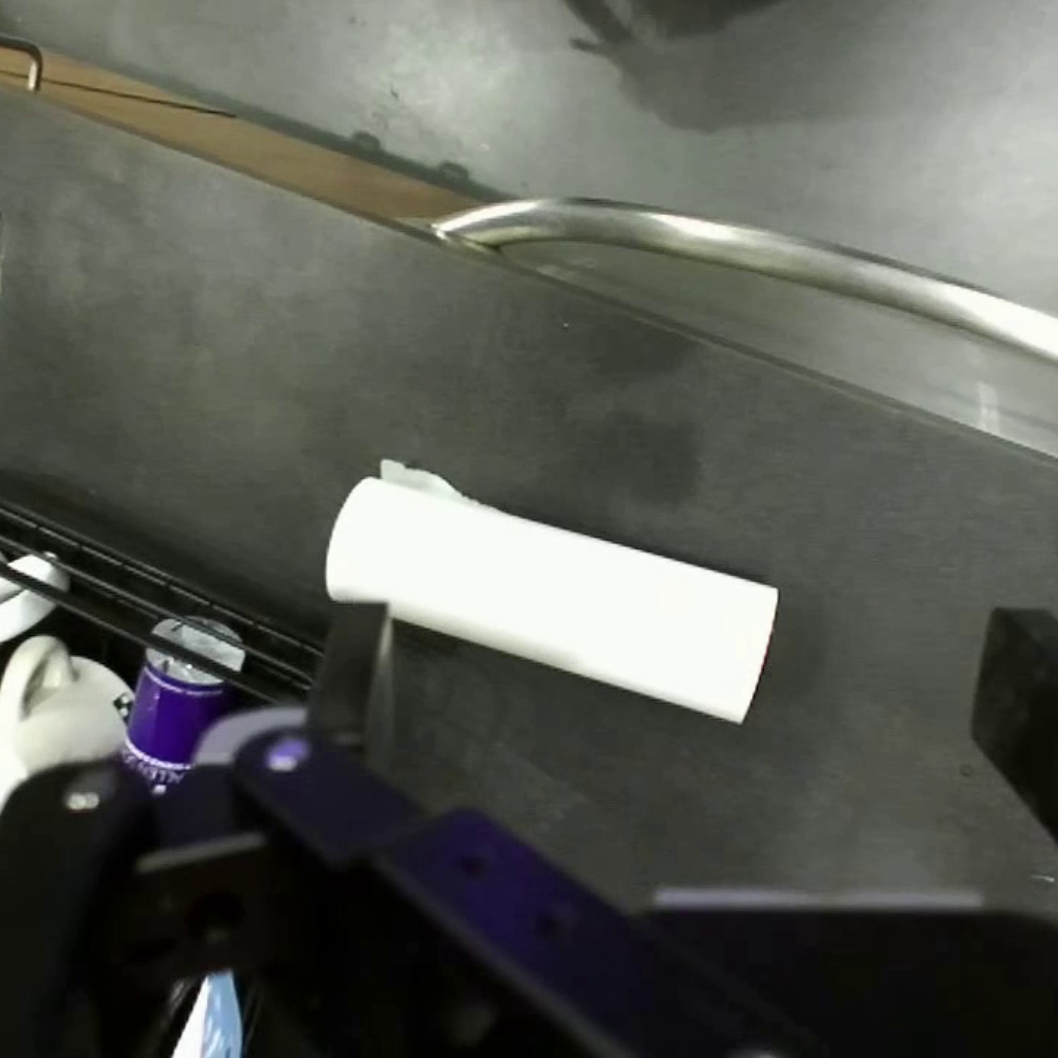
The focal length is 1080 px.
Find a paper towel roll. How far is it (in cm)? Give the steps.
Location: (519, 585)
Edge pixels: (332, 531), (762, 657)
Size in pixels = √((762 − 332)² + (657 − 531)²) = 448 px
Real size ≈ 20.7 cm
Depth = focal length × real size / size in pixels = 1080 × 20.7 / 448 = 49.9 cm
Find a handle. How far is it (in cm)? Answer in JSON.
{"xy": [805, 262], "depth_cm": 56.5}
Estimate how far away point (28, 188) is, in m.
0.59
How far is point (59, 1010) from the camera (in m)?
0.08
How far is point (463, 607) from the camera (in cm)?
51.6
